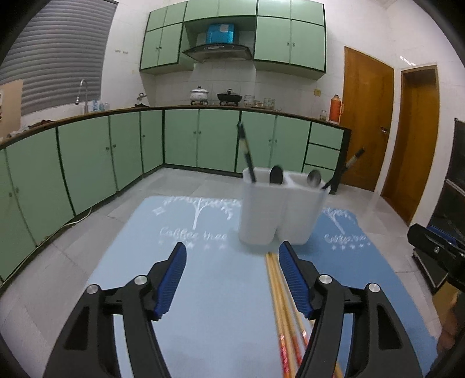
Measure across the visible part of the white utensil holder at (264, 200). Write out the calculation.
Actual size ≈ 14.2 cm
Edges: (261, 244), (265, 168)
Size in pixels = √((265 - 261)² + (244 - 168)²) = 76 px
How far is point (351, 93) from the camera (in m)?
1.686
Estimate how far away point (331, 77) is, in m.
1.667
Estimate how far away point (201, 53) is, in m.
1.582
